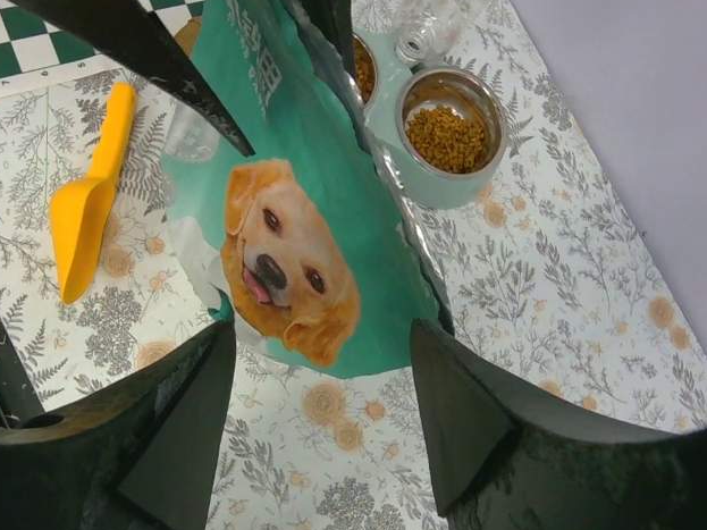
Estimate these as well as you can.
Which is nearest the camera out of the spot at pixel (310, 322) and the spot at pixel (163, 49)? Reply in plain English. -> Of the two, the spot at pixel (310, 322) and the spot at pixel (163, 49), the one nearest the camera is the spot at pixel (163, 49).
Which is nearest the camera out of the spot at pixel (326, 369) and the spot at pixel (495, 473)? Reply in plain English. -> Of the two, the spot at pixel (326, 369) and the spot at pixel (495, 473), the one nearest the camera is the spot at pixel (495, 473).
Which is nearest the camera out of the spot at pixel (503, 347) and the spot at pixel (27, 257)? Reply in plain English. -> Of the two, the spot at pixel (503, 347) and the spot at pixel (27, 257), the one nearest the camera is the spot at pixel (27, 257).
